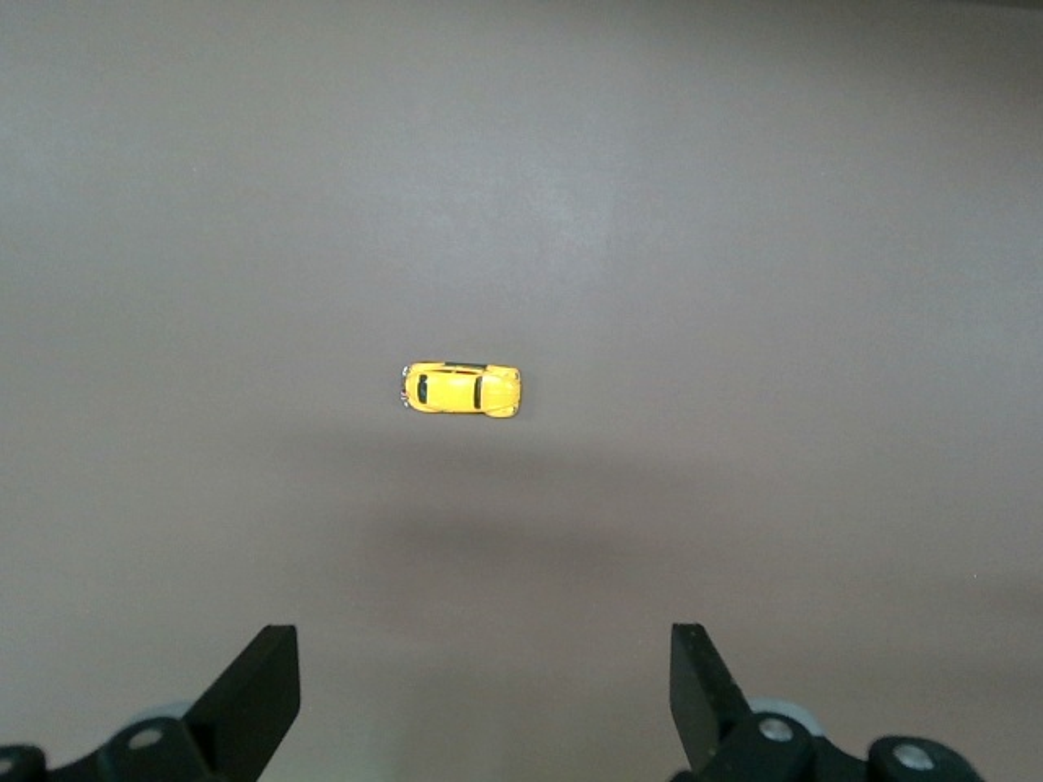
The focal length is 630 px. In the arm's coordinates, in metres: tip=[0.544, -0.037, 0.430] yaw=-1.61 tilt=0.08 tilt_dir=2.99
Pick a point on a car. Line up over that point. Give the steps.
Car: at (435, 386)
Where the gripper would land: (520, 386)
Offset right in the picture ≈ -0.073 m
Offset up in the picture ≈ 0.005 m
Picture right, in the arm's axes = (cos(yaw), sin(yaw)) = (cos(-1.61), sin(-1.61)) = (-0.039, -0.999)
Picture up, in the arm's axes = (-sin(yaw), cos(yaw)) = (0.999, -0.039)
Move = offset right × picture right + offset up × picture up = -0.073 × (-0.039, -0.999) + 0.005 × (0.999, -0.039) = (0.008, 0.073) m
New position = tip + move = (0.544, -0.037) + (0.008, 0.073) = (0.552, 0.036) m
Length of the move = √(0.008² + 0.073²) = 0.073 m
Lined up before moving (within 0.02 m)? 0.073 ≥ 0.02, so no
